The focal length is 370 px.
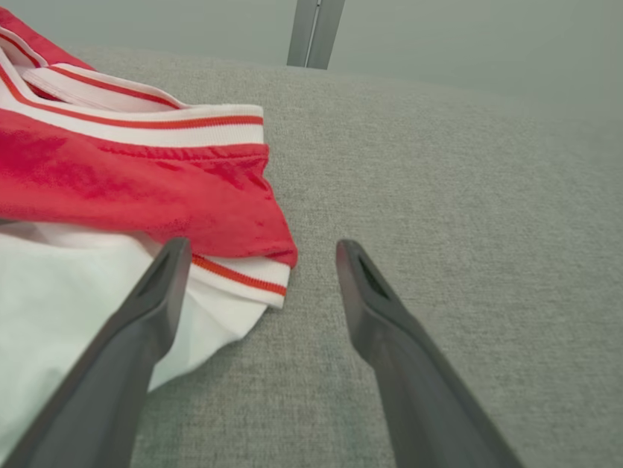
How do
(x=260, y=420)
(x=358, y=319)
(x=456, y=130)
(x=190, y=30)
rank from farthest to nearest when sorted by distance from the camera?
1. (x=190, y=30)
2. (x=456, y=130)
3. (x=260, y=420)
4. (x=358, y=319)

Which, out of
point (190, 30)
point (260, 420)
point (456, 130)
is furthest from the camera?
point (190, 30)

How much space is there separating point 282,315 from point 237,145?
69 mm

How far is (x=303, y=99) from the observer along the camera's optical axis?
270 mm

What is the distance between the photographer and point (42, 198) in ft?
0.344

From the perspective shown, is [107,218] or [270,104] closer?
[107,218]

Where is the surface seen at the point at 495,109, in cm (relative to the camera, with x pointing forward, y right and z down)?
(33.7, 15.7, -10.8)

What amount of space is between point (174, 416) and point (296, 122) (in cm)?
18.8

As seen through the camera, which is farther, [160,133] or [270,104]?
[270,104]

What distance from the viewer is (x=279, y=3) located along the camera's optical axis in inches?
22.15

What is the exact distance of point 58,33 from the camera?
0.526 meters

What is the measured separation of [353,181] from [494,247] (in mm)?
75

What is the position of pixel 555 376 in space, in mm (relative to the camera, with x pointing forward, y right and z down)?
(149, 90, 53)

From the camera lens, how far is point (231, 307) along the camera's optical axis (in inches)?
4.88

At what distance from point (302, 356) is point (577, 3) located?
0.787 meters

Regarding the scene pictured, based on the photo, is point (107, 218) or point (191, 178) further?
point (191, 178)

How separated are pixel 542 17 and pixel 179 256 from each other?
78.0 centimetres

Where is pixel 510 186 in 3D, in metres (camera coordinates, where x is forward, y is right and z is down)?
(0.233, 0.116, -0.028)

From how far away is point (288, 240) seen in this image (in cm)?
13.9

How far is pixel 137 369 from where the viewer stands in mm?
68

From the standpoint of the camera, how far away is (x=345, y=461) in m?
0.111

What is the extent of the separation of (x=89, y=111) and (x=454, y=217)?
0.180 m

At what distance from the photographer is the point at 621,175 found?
0.920 ft
